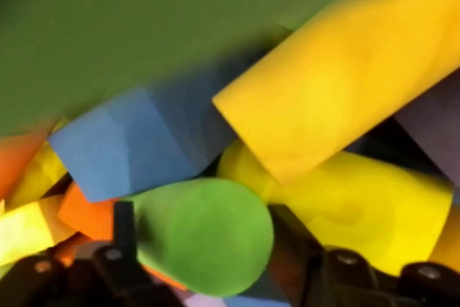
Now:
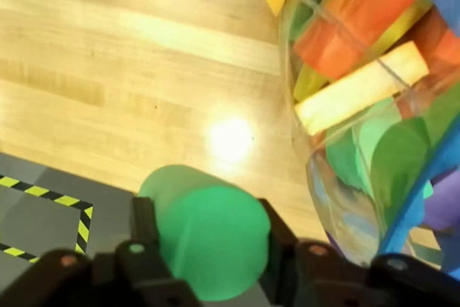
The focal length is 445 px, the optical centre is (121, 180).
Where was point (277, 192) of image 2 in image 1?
hidden
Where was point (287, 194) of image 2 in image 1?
hidden
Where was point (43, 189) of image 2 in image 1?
out of view
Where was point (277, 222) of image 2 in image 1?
on the gripper
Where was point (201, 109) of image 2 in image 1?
out of view
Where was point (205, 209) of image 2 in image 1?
moved
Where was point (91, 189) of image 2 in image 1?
out of view
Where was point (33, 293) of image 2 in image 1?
on the gripper
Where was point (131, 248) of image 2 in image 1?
on the gripper
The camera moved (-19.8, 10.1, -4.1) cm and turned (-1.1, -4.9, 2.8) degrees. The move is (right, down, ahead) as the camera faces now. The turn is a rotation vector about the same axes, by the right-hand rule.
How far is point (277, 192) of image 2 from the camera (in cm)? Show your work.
In image 1: hidden, so can't triangulate
Depth ≈ 47.6 cm
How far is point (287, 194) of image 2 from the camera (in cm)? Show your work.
In image 1: hidden, so can't triangulate
Depth ≈ 47.3 cm
